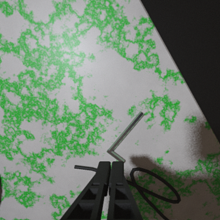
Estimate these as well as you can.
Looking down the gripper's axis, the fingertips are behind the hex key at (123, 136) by 3 inches.
